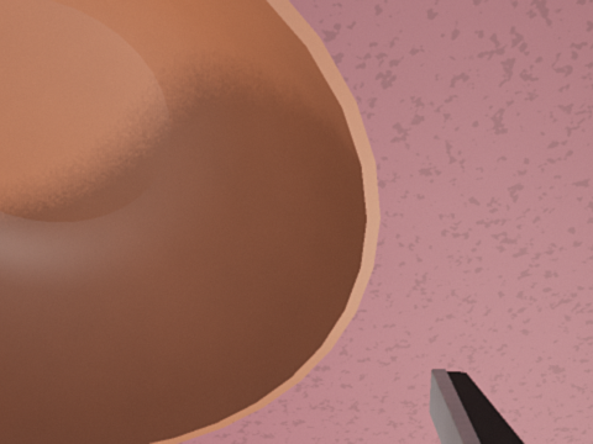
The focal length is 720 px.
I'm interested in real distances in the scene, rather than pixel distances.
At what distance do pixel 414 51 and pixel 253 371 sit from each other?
0.10 m

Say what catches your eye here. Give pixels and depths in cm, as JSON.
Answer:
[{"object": "bowl", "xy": [111, 212], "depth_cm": 22.5}]

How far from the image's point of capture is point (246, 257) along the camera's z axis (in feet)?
0.70

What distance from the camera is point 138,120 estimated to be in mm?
203

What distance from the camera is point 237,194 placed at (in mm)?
209

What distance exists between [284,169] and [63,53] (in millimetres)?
66

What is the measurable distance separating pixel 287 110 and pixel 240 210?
4.4 cm

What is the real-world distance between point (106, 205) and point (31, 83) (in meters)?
0.05

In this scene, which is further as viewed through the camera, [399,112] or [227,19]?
[399,112]

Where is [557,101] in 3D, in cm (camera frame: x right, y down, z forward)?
(7.6, -3.5, 21.1)

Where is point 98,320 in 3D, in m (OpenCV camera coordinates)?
(-0.065, 0.032, 0.232)

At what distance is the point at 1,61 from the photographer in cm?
18.9

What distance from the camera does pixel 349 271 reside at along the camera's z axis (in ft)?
0.58

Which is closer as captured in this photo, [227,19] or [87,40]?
[227,19]

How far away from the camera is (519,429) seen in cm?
32.2

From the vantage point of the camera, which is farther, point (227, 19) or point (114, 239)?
point (114, 239)

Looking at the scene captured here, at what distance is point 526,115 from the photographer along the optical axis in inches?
8.41

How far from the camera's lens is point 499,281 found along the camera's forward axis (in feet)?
0.85
